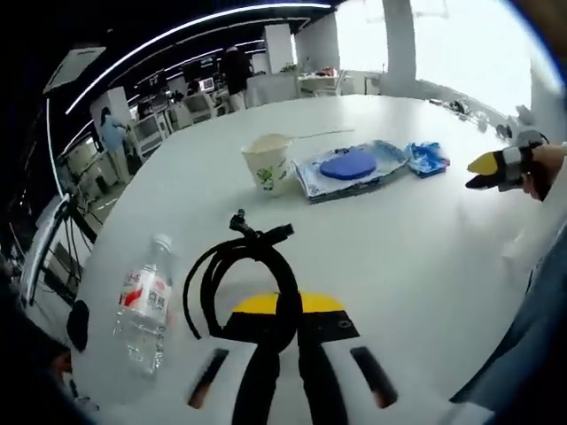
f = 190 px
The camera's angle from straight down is 47°.
